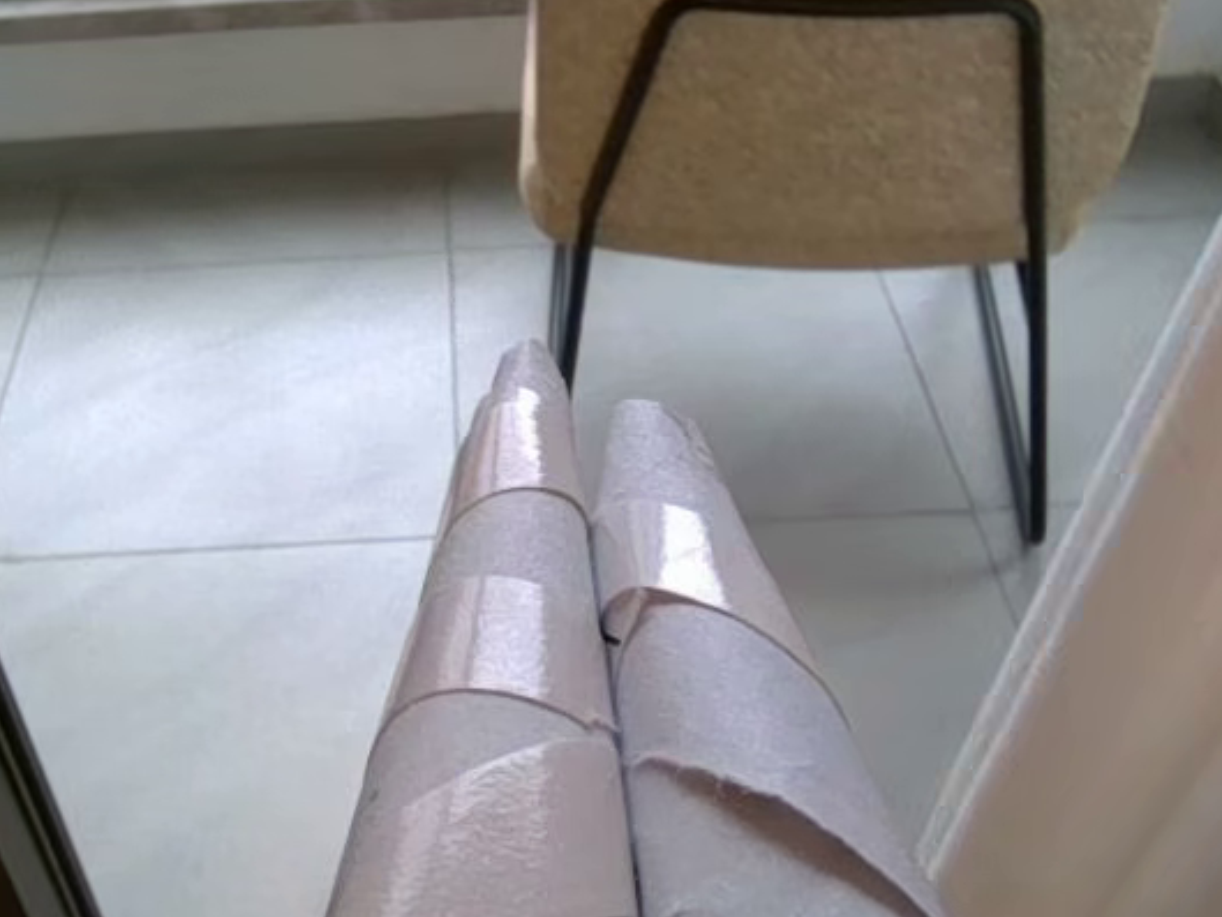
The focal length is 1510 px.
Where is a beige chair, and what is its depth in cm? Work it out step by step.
Pixel: (860, 35)
Edge pixels: (530, 34), (1111, 175)
Size in pixels = sqrt((1111 - 530)^2 + (175 - 34)^2) = 598 px
True size: about 54.9 cm
Distance from the camera = focal length * true size / size in pixels = 1510 * 54.9 / 598 = 138.6 cm
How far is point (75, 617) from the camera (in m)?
1.672
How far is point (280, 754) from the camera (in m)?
1.530
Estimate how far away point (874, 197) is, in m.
1.426
